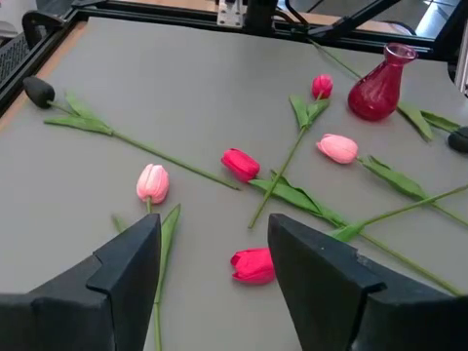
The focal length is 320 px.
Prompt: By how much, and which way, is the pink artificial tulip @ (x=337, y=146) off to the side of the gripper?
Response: 17.9cm right.

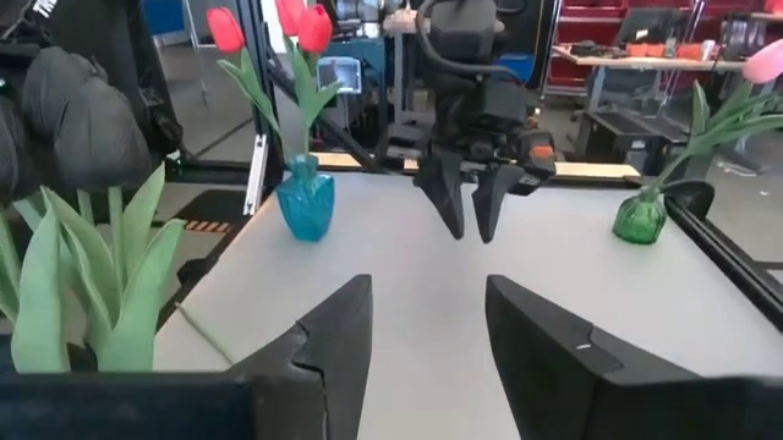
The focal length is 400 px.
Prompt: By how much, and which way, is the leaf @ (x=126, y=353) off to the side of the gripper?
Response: 12.2cm left.

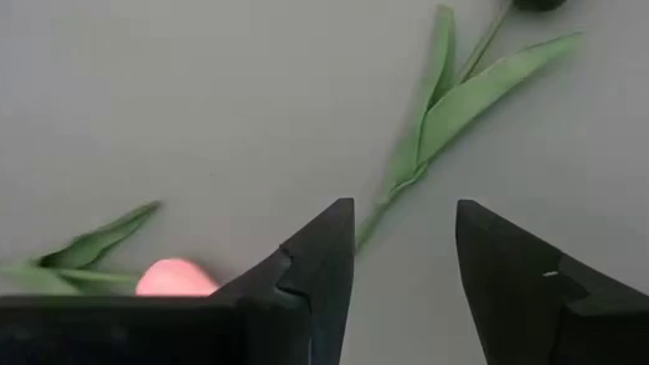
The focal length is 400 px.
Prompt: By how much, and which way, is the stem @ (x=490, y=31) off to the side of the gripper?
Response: 4.5cm right.

